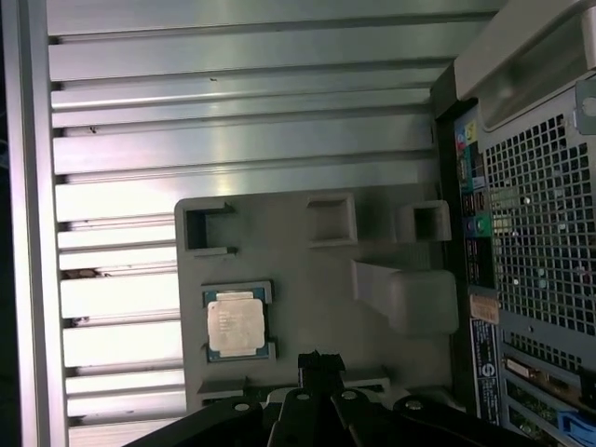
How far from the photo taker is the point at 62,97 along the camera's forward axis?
0.307m

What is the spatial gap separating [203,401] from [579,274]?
9.95 inches

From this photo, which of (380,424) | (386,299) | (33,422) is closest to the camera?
(380,424)

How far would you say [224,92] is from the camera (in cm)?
31.0

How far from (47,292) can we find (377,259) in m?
0.272

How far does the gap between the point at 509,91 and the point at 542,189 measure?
69 mm

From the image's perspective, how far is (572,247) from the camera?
0.183 m

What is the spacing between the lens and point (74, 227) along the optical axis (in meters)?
0.305

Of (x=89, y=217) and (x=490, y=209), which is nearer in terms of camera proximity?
(x=490, y=209)

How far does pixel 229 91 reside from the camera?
0.310 meters

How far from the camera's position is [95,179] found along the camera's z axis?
0.306m

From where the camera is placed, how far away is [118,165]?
1.003 feet

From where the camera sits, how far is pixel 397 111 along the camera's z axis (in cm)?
31.4

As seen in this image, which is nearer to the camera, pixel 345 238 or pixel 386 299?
pixel 386 299

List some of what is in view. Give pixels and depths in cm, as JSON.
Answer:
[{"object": "cpu", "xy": [234, 326], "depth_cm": 28.2}, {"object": "fixture plate", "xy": [307, 298], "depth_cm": 29.9}]

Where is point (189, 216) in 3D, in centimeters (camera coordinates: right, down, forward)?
(-7.9, -0.8, 26.9)

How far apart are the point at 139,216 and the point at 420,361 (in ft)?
0.855

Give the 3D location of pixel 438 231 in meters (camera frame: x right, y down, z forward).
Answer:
(0.105, 0.003, 0.276)
